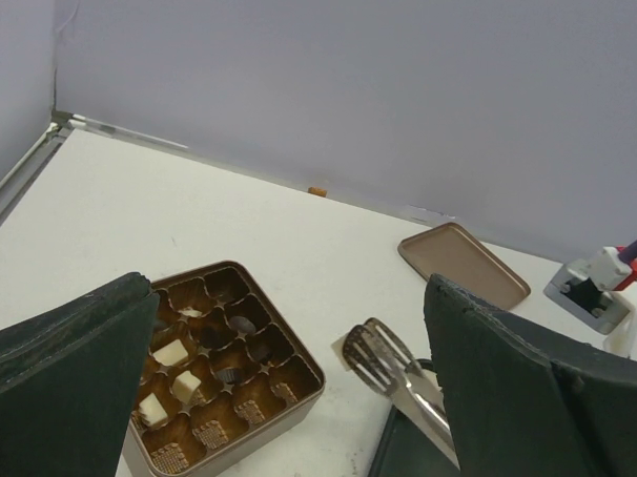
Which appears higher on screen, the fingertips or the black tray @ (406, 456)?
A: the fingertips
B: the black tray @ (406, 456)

A

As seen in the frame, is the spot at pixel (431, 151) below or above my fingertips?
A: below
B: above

B

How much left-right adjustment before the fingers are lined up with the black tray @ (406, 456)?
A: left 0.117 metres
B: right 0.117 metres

B

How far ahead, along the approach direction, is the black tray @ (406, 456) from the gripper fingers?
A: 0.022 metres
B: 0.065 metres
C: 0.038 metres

C

